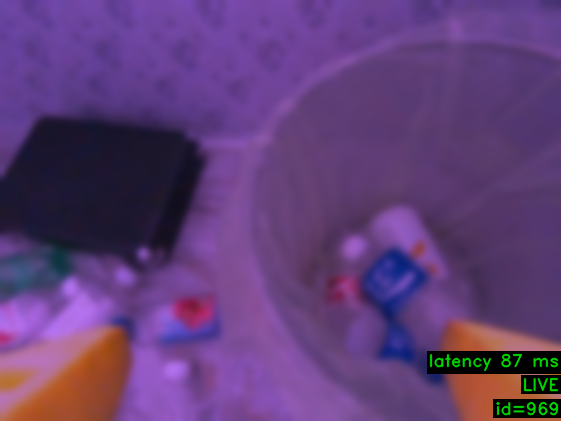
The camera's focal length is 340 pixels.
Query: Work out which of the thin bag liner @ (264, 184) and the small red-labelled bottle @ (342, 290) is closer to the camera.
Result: The thin bag liner.
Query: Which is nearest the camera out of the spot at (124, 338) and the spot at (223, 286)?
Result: The spot at (124, 338).
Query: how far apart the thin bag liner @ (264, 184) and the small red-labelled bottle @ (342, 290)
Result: 22.9 centimeters.
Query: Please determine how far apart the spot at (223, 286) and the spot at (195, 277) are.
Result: 29.1 centimeters.
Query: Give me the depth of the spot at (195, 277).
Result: 49.2 centimeters.
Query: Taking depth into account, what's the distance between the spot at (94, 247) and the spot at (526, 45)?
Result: 51.1 centimeters.
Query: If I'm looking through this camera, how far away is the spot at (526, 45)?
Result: 22.9 centimeters.
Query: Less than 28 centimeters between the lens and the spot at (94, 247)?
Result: Nope.
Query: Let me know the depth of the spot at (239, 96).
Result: 50.3 centimeters.
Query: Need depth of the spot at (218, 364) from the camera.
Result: 43.9 centimeters.
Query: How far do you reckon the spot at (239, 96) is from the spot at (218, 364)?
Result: 37.3 centimeters.
